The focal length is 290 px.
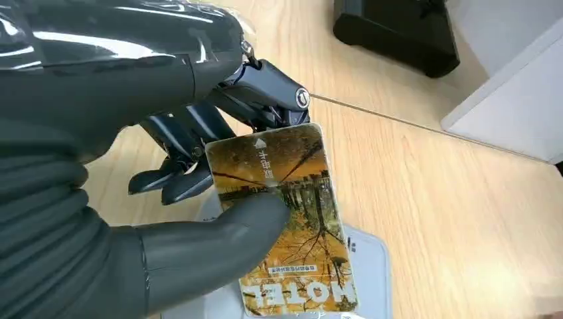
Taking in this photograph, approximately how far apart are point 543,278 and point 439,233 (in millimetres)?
128

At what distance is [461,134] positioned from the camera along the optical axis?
0.358 metres

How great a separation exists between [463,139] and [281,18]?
0.276 m

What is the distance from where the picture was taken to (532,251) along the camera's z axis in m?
0.294

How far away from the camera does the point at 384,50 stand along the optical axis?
0.382 metres

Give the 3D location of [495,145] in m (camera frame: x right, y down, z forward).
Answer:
(0.281, -0.020, 0.377)

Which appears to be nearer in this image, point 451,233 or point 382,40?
point 451,233

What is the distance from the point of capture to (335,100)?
0.298 metres

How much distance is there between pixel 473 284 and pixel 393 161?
124 mm

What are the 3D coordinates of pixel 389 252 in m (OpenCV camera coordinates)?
(0.080, 0.070, 0.218)

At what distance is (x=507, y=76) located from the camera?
0.286 metres

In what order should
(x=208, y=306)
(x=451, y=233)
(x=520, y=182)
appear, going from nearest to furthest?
1. (x=208, y=306)
2. (x=451, y=233)
3. (x=520, y=182)

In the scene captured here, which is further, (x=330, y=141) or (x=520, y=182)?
(x=520, y=182)

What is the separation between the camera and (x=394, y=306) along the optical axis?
19.4 cm

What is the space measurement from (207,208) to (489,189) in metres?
0.320

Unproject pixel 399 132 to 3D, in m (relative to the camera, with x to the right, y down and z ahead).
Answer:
(0.125, -0.031, 0.313)

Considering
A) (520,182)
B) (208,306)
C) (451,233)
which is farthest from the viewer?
(520,182)

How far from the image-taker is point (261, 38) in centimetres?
30.6

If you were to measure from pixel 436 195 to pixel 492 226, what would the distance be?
72mm

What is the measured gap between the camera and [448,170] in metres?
0.312

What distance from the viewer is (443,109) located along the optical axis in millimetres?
384

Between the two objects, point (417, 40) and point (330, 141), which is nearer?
point (330, 141)

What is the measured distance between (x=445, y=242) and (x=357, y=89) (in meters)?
0.182
